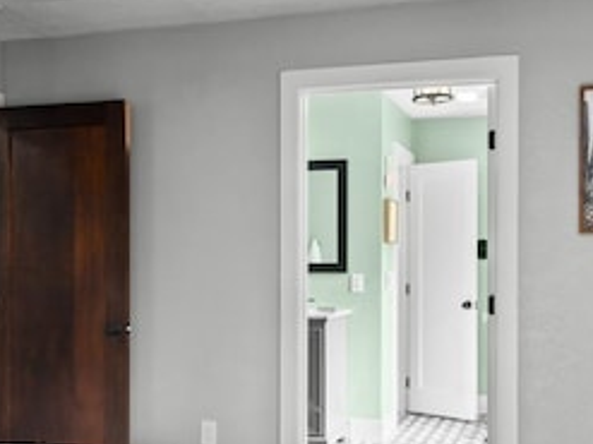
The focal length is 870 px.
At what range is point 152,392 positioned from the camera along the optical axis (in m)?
4.53

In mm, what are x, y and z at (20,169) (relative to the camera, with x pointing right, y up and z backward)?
(-1455, 270, -4701)

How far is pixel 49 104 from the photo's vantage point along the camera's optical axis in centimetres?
480

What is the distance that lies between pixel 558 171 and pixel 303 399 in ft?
5.36

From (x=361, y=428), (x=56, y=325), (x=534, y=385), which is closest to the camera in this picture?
(x=534, y=385)

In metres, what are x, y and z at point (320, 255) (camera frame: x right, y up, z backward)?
(0.17, -0.25, -6.16)

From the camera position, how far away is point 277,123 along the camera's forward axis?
14.4 feet

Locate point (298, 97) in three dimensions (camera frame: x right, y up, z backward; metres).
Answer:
(0.02, 0.61, -4.35)

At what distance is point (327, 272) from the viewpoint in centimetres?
615

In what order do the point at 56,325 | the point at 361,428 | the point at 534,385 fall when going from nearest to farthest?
the point at 534,385 → the point at 56,325 → the point at 361,428

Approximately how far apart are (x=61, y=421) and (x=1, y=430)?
41 centimetres

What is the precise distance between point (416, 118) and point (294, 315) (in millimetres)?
3499

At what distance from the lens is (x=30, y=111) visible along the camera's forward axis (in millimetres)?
4705

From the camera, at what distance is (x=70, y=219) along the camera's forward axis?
4.56 metres

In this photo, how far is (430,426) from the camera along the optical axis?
6.66 m

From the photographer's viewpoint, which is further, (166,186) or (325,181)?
(325,181)

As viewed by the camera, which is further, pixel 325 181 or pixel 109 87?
pixel 325 181

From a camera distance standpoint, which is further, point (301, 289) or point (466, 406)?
point (466, 406)

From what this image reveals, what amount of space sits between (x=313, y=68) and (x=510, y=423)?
76.2 inches

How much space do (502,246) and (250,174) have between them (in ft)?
4.33

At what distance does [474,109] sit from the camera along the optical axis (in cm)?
698

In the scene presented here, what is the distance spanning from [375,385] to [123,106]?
108 inches

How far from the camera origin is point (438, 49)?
4.09 m
